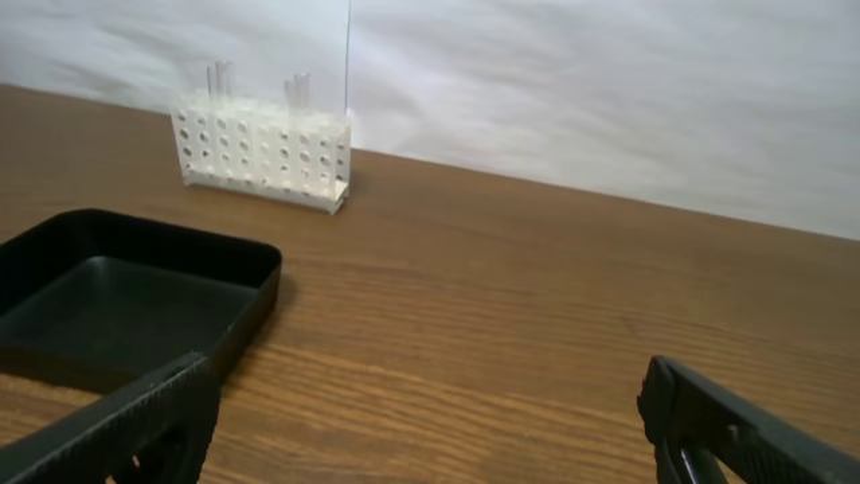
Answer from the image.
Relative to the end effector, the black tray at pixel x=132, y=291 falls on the left.
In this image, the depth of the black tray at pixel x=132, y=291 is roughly 34.8 centimeters.
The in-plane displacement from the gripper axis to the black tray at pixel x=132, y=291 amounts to 23.9 centimeters to the left and 12.2 centimeters down.
